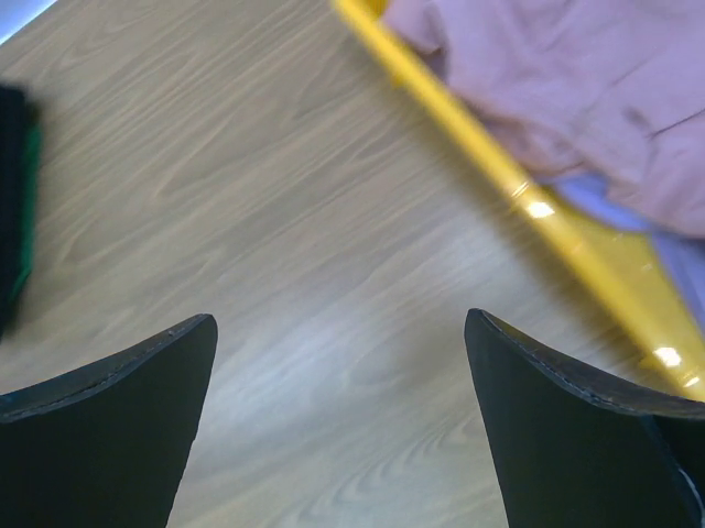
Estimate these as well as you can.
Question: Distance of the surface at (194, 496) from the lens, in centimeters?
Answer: The depth is 33.2 centimeters.

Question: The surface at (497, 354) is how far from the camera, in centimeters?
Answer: Close to 11.9 centimeters.

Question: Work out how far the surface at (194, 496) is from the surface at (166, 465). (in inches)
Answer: About 10.5 inches, straight-line.

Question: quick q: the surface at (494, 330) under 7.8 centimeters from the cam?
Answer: No.

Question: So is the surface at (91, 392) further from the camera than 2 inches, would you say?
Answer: Yes.

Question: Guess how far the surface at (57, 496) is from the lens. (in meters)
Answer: Close to 0.071 meters.

